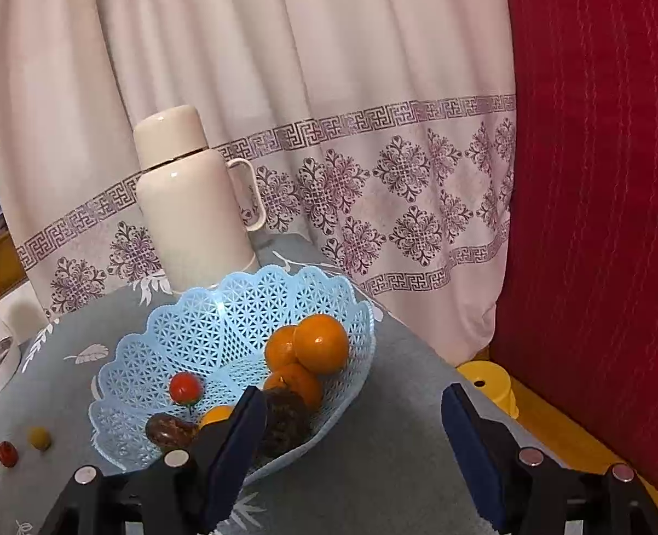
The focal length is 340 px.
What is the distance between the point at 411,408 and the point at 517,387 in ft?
3.357

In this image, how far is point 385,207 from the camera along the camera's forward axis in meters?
0.753

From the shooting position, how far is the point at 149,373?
0.812ft

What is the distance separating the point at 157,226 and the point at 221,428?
33.9cm

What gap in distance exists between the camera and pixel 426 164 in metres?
0.698

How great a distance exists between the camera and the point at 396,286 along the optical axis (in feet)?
2.730

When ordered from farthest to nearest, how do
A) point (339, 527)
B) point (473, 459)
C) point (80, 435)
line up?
1. point (80, 435)
2. point (339, 527)
3. point (473, 459)

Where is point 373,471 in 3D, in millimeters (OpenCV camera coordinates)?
(23, 111, 159)

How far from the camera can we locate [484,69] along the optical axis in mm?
719

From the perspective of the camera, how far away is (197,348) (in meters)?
0.285

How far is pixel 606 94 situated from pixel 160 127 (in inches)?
35.13

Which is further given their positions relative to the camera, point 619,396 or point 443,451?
point 619,396

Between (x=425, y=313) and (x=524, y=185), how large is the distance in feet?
1.588

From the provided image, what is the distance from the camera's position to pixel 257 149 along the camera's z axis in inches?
24.41

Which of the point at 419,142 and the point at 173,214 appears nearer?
the point at 173,214

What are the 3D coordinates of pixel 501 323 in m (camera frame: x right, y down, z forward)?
(0.580, 0.181, 1.019)

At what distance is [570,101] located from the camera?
62.2 centimetres

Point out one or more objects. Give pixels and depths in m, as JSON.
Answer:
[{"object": "basket", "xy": [226, 315], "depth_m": 0.303}, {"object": "red tomato", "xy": [186, 387], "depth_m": 0.235}]
